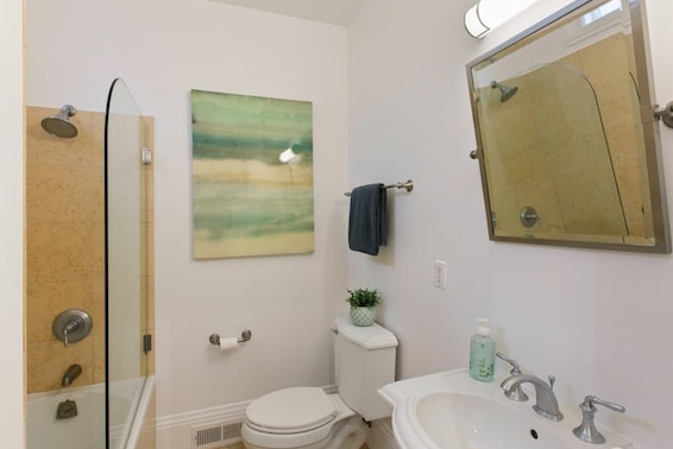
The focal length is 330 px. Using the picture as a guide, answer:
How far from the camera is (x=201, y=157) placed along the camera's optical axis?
179 cm

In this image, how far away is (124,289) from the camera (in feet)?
4.41

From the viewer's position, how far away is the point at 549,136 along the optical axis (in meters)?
0.93

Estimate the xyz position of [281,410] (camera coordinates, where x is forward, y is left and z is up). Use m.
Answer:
(1.53, 0.26, -0.87)

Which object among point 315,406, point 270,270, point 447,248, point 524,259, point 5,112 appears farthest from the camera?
point 270,270

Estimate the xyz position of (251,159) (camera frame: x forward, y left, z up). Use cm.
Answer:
(189, 50, 38)

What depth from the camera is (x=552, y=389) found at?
35.7 inches

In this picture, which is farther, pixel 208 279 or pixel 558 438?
pixel 208 279

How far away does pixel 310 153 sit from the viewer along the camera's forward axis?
2.02 metres

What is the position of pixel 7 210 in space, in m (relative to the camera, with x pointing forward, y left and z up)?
(0.45, 0.48, 0.02)

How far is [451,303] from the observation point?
132cm

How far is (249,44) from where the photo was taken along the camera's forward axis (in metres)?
1.91

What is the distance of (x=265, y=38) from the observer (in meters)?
1.95

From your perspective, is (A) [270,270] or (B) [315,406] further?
(A) [270,270]

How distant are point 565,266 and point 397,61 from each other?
1208mm

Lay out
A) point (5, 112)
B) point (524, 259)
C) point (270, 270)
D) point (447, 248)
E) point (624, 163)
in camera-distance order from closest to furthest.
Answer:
1. point (5, 112)
2. point (624, 163)
3. point (524, 259)
4. point (447, 248)
5. point (270, 270)

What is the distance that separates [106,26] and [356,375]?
219 centimetres

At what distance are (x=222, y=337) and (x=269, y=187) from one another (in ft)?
3.01

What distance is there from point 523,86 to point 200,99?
1.57 meters

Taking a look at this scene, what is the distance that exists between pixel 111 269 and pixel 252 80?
1.32 metres

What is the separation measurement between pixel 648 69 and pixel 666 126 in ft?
0.42

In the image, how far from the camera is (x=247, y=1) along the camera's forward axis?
1843 mm

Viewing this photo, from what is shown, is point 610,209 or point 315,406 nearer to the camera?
point 610,209
